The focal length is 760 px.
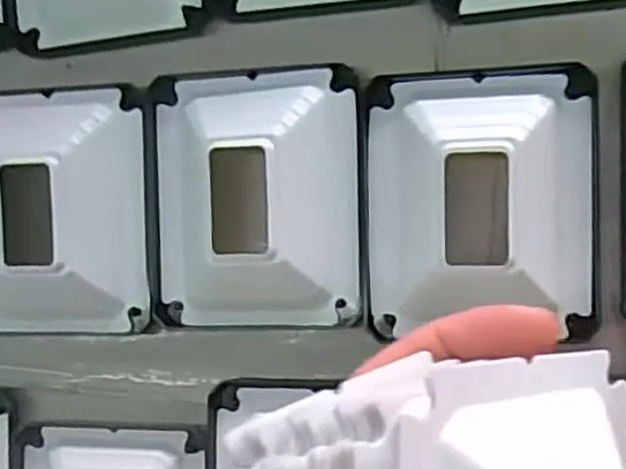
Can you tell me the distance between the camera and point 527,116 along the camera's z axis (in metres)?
0.214

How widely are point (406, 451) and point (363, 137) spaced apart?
134 millimetres

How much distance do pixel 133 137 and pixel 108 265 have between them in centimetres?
4.1

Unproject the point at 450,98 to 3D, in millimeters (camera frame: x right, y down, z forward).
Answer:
(41, -40, 227)

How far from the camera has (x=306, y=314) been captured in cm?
23.1

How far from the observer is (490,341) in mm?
157

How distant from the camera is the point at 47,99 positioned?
25.8cm

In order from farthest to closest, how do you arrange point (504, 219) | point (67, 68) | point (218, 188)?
point (67, 68), point (218, 188), point (504, 219)

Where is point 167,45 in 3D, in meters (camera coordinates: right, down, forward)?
(-0.045, -0.059, 0.252)

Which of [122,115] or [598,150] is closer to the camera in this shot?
[598,150]

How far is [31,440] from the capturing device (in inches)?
10.03

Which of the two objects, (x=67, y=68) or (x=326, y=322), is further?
(x=67, y=68)

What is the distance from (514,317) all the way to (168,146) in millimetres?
137

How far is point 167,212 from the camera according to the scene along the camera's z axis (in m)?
0.249

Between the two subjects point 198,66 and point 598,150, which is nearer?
point 598,150

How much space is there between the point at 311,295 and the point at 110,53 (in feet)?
0.341

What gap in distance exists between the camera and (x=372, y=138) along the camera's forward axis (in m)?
0.232

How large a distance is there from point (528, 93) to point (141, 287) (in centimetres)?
13.3

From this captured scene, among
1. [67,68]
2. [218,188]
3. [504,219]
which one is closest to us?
[504,219]

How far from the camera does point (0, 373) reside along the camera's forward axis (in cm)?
26.1

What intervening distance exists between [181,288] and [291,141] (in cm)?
6.1

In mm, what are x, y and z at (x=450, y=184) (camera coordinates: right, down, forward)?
(39, -14, 211)

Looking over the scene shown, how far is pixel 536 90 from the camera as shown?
0.221 meters
